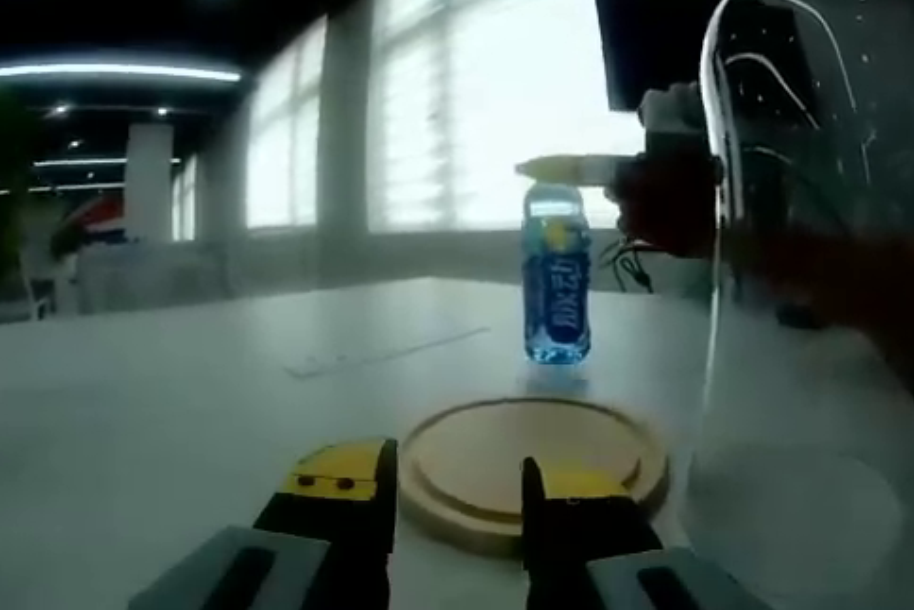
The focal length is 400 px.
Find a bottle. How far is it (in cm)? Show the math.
Pixel: (556, 233)
Edges: (556, 186), (556, 363)
Size in pixels = 363 − 186 = 177 px
Actual size ≈ 17.9 cm
Distance from the camera = focal length × actual size / size in pixels = 400 × 17.9 / 177 = 40.5 cm
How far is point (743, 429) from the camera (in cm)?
23.6
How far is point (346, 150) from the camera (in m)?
2.505
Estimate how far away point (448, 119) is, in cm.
192.3
